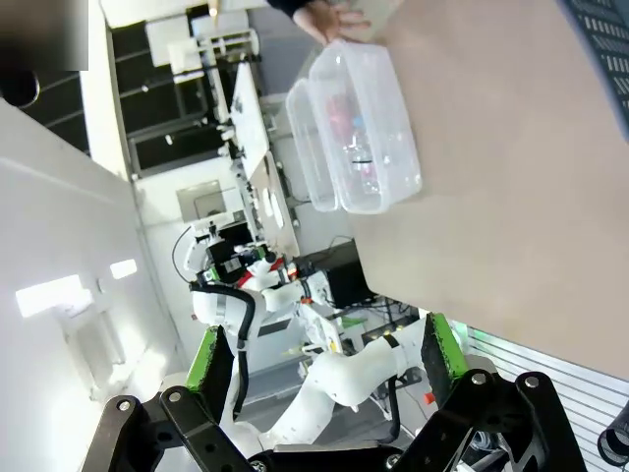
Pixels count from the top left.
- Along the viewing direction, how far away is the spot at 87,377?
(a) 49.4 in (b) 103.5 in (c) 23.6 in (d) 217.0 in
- b
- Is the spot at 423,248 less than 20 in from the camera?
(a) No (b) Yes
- a
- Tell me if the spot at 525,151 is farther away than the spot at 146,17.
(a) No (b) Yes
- a
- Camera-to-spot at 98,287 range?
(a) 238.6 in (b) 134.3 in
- b
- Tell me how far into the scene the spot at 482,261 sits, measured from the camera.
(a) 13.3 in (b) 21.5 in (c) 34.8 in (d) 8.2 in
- b
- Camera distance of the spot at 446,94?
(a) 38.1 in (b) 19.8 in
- b
